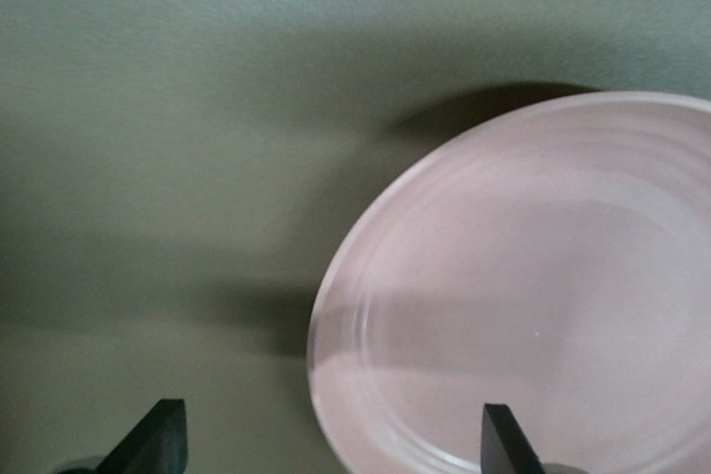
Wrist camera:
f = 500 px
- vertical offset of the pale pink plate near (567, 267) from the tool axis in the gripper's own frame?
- Move 5 cm up.
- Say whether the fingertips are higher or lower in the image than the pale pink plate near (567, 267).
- In the image, the fingertips appear lower than the pale pink plate near (567, 267).
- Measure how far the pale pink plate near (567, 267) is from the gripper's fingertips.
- 11 cm, roughly.
